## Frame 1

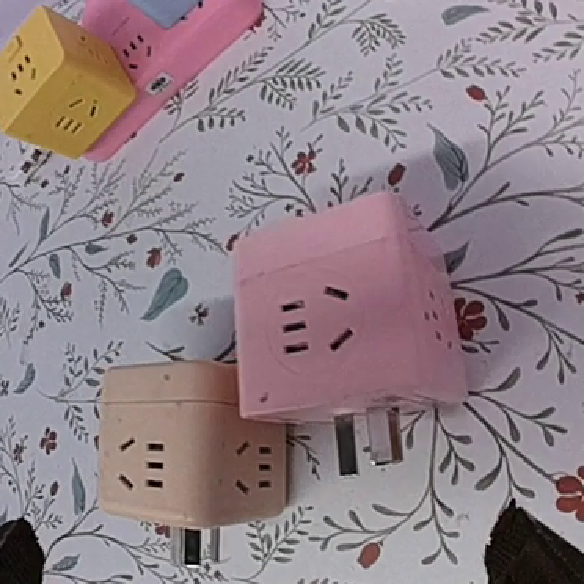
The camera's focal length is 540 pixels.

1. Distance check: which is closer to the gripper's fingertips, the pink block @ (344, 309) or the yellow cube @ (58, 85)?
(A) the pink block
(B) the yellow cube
A
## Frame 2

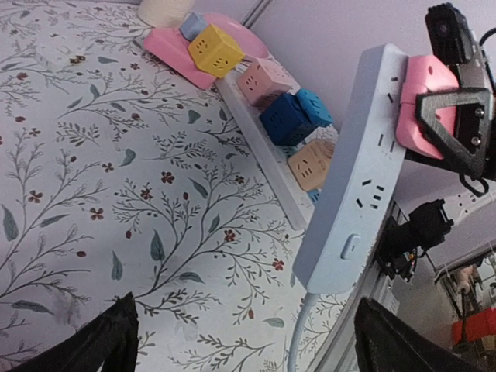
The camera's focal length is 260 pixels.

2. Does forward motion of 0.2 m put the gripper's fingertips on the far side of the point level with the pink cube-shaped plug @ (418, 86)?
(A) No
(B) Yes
B
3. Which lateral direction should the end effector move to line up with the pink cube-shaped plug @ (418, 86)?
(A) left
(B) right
B
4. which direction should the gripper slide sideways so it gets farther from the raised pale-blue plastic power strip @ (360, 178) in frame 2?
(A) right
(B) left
B
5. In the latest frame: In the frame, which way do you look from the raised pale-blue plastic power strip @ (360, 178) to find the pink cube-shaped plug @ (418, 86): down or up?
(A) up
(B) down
A
